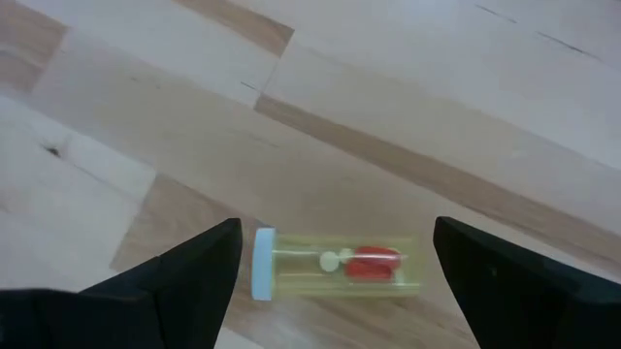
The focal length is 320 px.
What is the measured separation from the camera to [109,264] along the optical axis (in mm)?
136

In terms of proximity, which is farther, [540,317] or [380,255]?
[380,255]

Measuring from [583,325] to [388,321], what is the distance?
84mm

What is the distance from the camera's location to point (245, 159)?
141mm

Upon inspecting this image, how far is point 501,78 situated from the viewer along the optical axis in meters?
0.143

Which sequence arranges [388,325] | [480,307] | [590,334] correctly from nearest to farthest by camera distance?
[590,334] → [480,307] → [388,325]

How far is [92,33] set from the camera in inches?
5.96

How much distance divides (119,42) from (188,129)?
0.057 m

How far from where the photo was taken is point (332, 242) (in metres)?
0.135

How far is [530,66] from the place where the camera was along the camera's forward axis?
5.64 inches

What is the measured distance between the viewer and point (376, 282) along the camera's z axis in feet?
0.433

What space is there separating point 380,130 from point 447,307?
0.080m

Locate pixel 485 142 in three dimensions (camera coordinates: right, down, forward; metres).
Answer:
(0.077, -0.016, 0.139)

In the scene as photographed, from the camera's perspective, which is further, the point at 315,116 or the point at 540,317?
the point at 315,116

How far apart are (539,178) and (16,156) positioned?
23.6 centimetres

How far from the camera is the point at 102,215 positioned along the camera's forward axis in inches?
5.47

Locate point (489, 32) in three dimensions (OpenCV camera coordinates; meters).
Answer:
(0.083, -0.068, 0.146)

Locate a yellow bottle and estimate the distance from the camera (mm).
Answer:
[335,265], 133 mm
